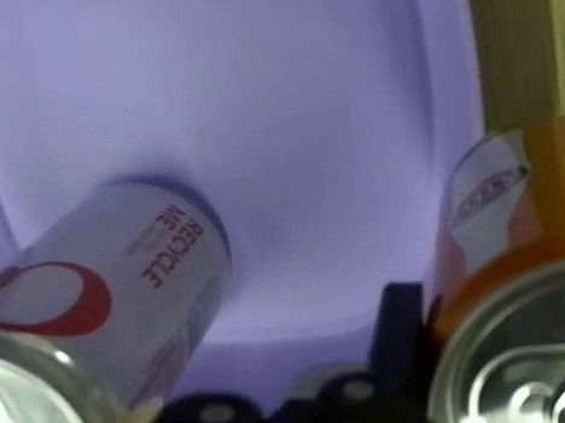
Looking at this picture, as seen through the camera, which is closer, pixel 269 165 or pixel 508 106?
pixel 508 106

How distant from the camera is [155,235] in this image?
0.876ft

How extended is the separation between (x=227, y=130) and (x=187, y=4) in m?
0.040

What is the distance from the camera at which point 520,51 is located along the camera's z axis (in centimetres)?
25.9

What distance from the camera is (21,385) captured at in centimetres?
20.6

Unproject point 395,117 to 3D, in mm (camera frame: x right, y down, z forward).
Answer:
(35, -29, 273)

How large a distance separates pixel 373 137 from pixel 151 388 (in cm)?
10.3

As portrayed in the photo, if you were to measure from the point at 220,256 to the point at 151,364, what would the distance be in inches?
2.51

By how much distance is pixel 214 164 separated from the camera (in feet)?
0.960

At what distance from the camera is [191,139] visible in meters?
0.291

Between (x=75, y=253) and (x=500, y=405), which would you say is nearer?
(x=500, y=405)

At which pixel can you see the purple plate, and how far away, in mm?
(175, 51), 281 mm

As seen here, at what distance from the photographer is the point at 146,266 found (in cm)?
25.2

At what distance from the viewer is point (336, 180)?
285mm

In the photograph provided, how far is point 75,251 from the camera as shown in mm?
249

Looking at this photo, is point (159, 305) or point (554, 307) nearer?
point (554, 307)

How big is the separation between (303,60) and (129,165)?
0.070 m

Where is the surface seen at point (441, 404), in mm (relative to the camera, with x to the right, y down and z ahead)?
(26, 31, 139)
